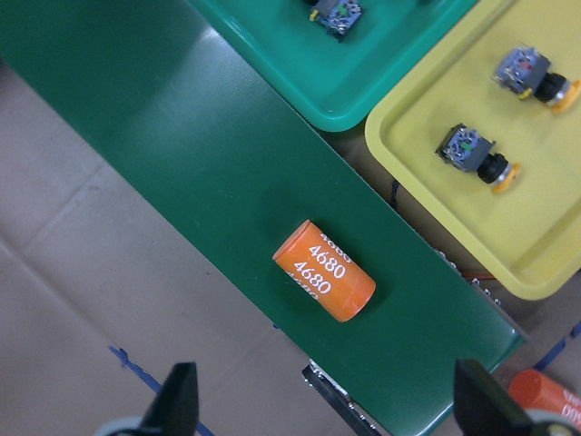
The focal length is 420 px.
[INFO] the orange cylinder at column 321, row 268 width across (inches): 1.7
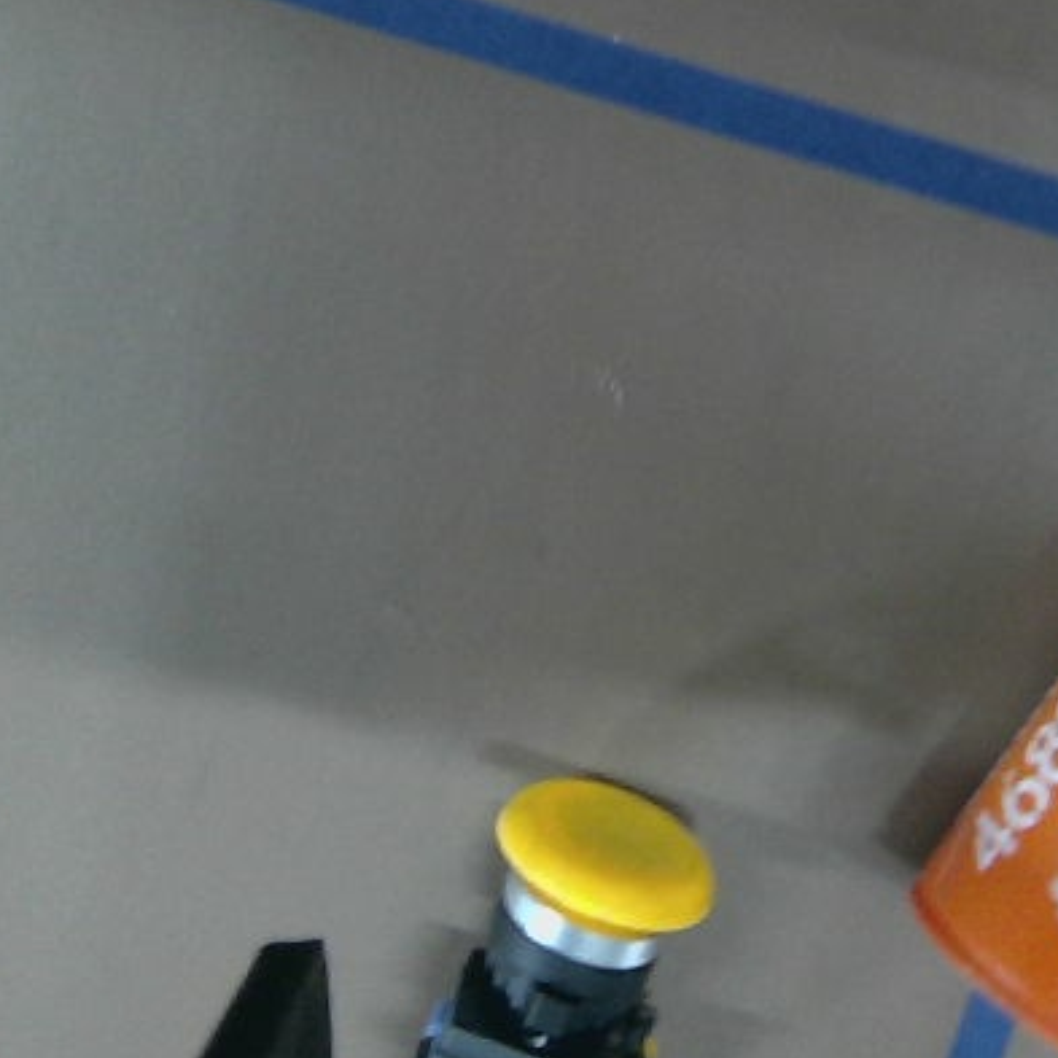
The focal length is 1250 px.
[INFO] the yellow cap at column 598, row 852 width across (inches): 1.5
